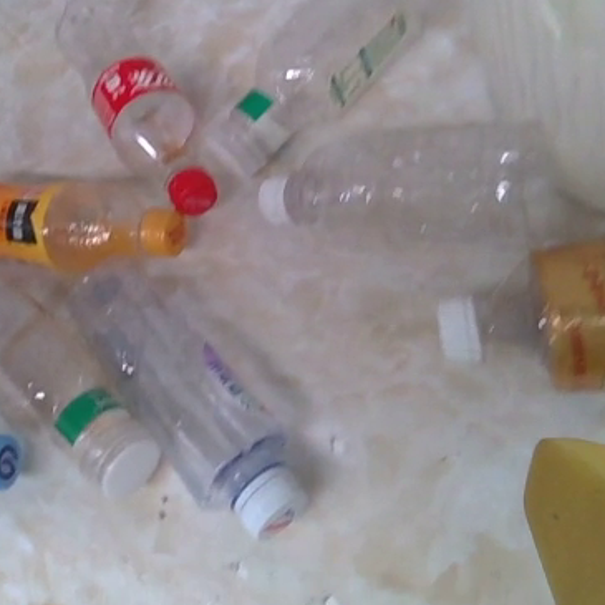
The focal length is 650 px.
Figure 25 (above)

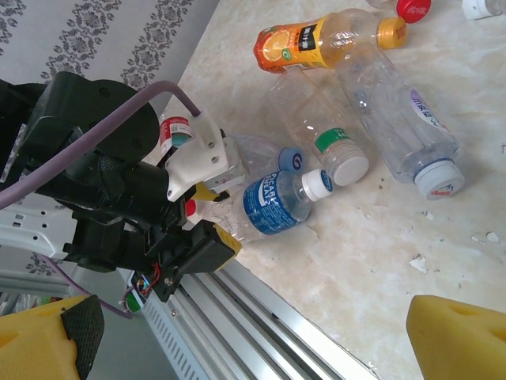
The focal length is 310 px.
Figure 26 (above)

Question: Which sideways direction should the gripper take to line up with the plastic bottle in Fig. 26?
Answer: right

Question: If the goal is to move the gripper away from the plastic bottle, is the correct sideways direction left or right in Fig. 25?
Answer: right

